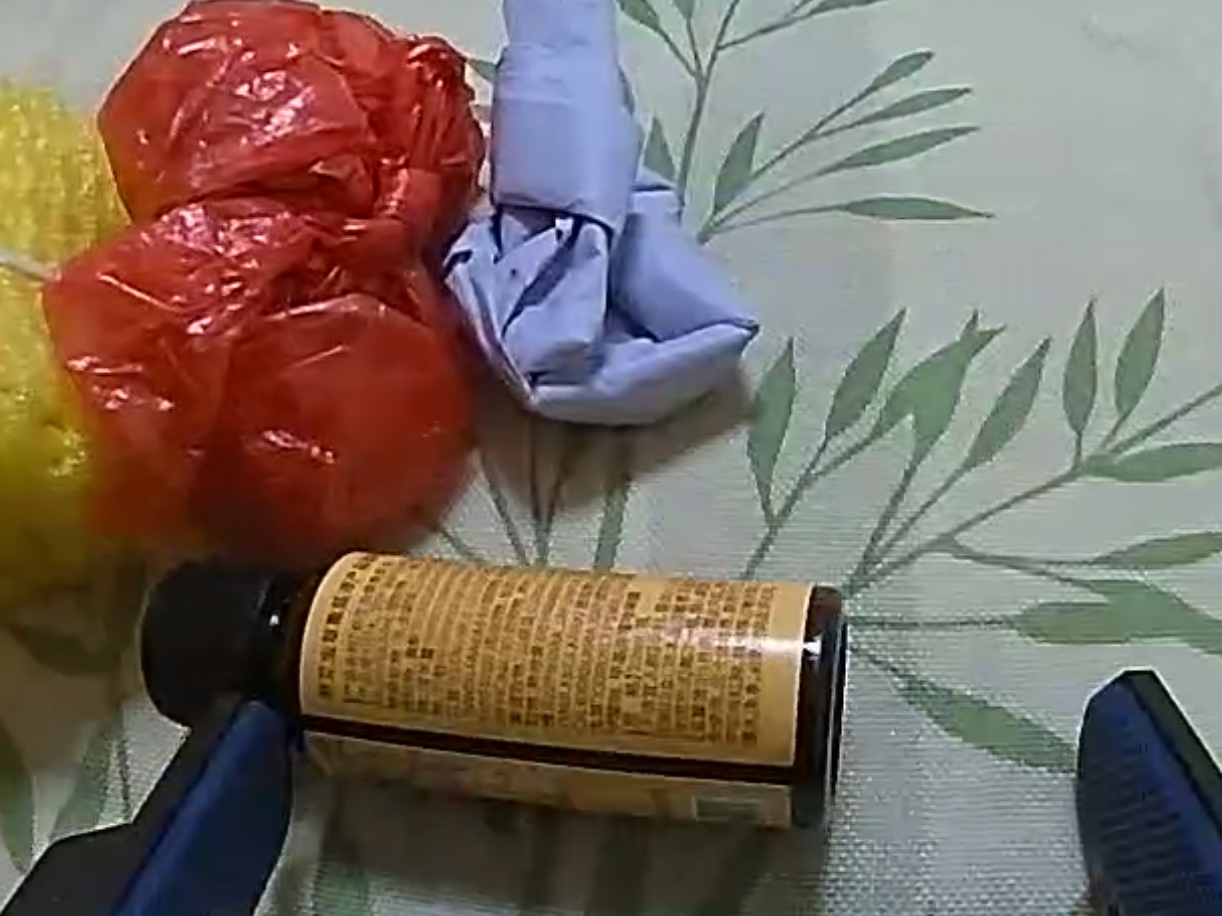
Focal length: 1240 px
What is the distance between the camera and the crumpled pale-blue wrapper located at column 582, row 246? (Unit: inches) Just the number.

5.7

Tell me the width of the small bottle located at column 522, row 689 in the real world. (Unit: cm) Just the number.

2.2

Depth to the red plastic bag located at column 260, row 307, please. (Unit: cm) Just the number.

12.8

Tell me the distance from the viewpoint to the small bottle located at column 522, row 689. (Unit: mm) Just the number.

108

